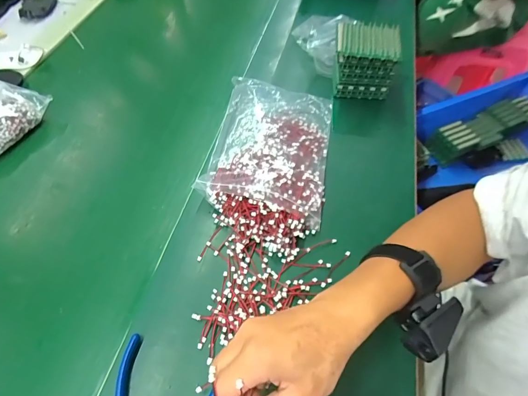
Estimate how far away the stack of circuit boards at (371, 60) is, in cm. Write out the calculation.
Edges: (368, 23), (368, 100)
True size ≈ 12.4 cm
Size in the image = 100 - 23 = 77 px
Focal length ≈ 330 px
Distance = focal length × true size / size in the image = 330 × 12.4 / 77 = 53.1 cm
